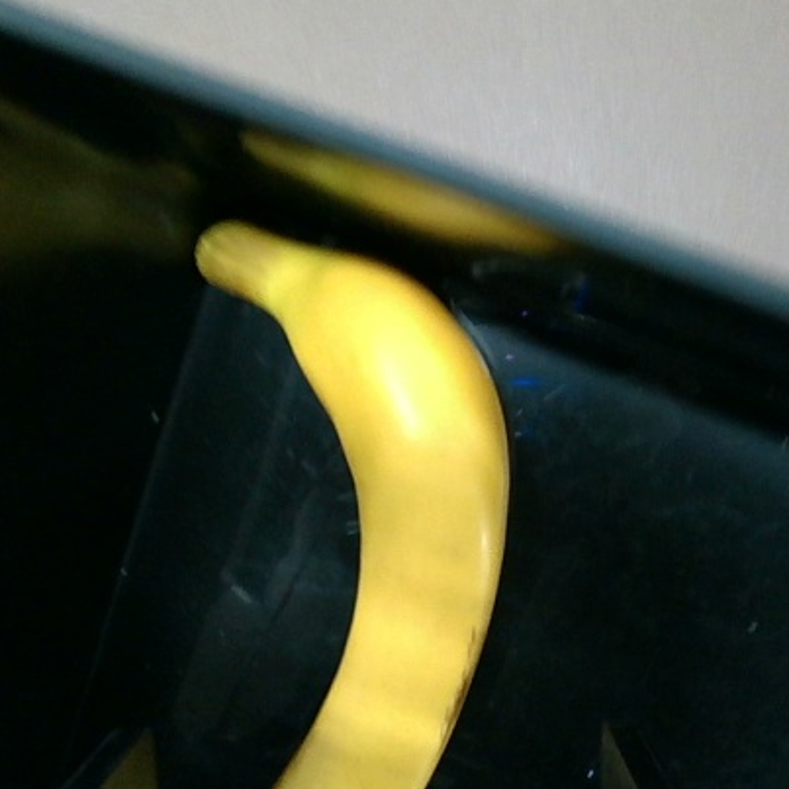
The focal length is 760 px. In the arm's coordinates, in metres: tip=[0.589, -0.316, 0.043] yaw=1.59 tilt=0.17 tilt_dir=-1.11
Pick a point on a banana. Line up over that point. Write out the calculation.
Banana: pixel (404, 488)
Going straight down, the gripper lands at: (393, 717)
Error right in the picture ≈ 0.005 m
Error up in the picture ≈ 0.054 m
Picture right, in the arm's axes = (cos(yaw), sin(yaw)) = (cos(1.59), sin(1.59)) = (-0.019, 1.000)
Picture up, in the arm's axes = (-sin(yaw), cos(yaw)) = (-1.000, -0.019)
Move = error right × picture right + error up × picture up = 0.005 × (-0.019, 1.000) + 0.054 × (-1.000, -0.019) = (-0.054, 0.004) m
New position = tip + move = (0.589, -0.316) + (-0.054, 0.004) = (0.535, -0.312) m
Length of the move = √((-0.054)² + 0.004²) = 0.054 m
Lined up before the move (within 0.02 m)? 0.054 ≥ 0.02, so no
